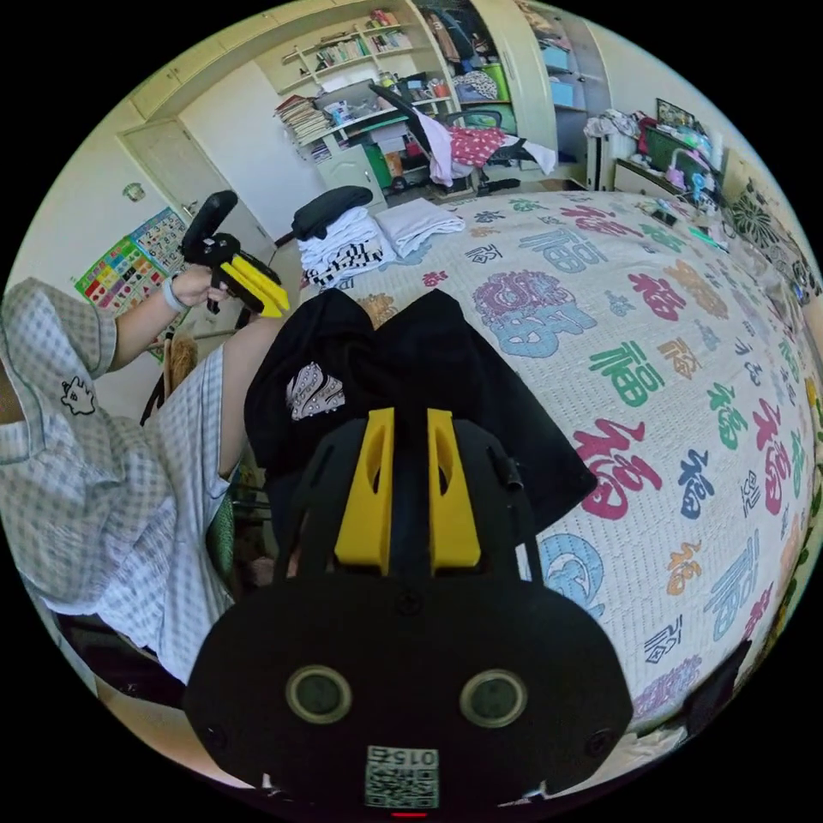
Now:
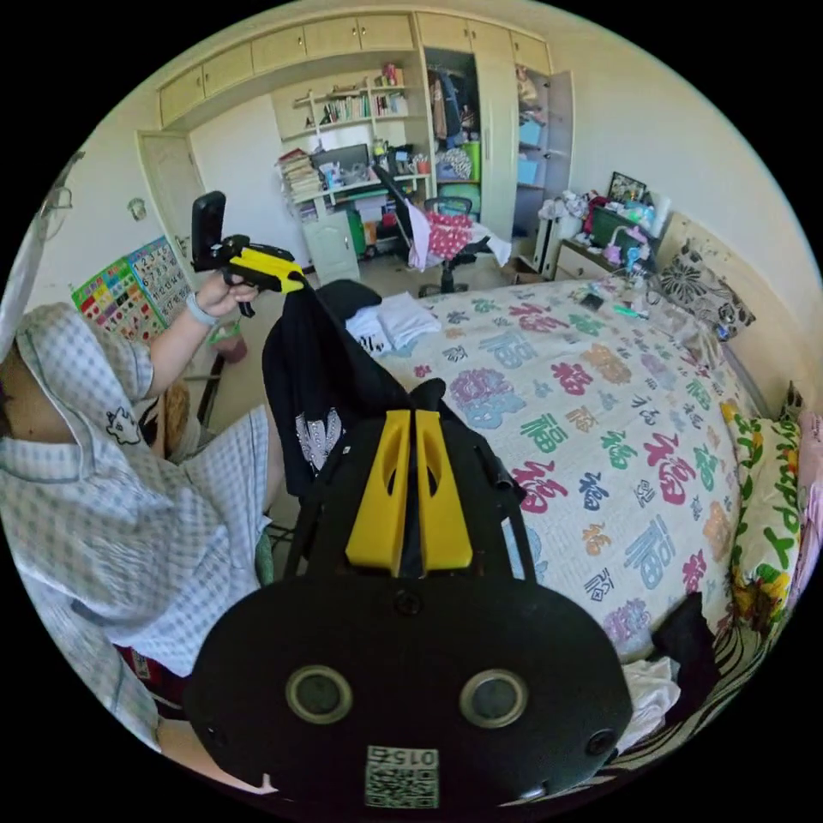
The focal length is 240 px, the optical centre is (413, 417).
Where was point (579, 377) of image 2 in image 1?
[667, 296]
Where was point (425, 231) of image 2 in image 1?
[444, 138]
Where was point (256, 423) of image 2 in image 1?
[210, 372]
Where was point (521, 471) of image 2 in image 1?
[590, 436]
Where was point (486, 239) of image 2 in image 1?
[521, 142]
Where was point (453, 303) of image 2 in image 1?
[484, 204]
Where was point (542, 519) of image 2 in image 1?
[615, 531]
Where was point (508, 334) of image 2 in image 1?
[562, 232]
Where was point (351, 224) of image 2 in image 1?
[370, 156]
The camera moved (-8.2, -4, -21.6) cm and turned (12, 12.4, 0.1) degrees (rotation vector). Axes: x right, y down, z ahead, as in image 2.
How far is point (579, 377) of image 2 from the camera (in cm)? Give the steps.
In image 1: (667, 296)
Lens distortion: too large to triangulate
Depth by eye: about 61.6 cm
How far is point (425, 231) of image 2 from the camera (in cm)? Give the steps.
In image 1: (444, 138)
Lens distortion: too large to triangulate
Depth by eye: about 100.5 cm
